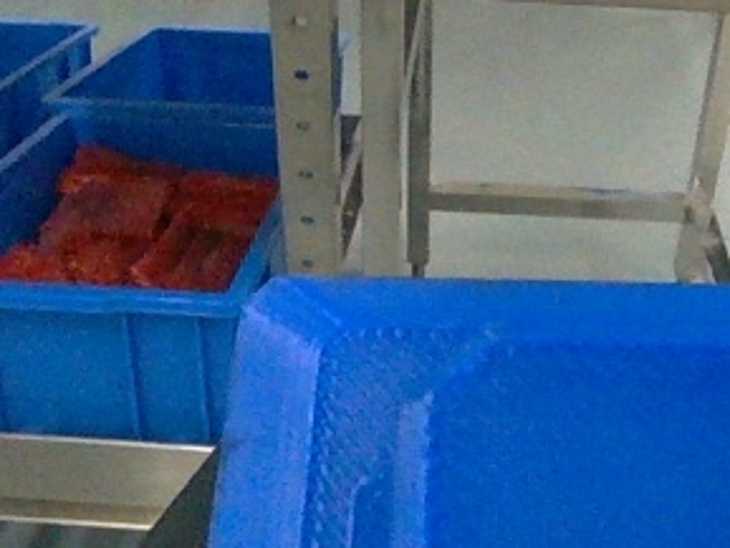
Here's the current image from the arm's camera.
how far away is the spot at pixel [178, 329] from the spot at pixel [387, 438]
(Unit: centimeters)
Approximately 90.6 cm.
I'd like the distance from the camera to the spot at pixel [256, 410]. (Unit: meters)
0.069 m.
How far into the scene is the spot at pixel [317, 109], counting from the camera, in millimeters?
Depth: 902 mm.
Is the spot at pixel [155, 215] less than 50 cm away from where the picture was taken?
No
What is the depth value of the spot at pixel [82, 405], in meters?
About 1.011 m.
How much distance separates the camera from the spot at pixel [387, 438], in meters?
Looks like 0.066 m.
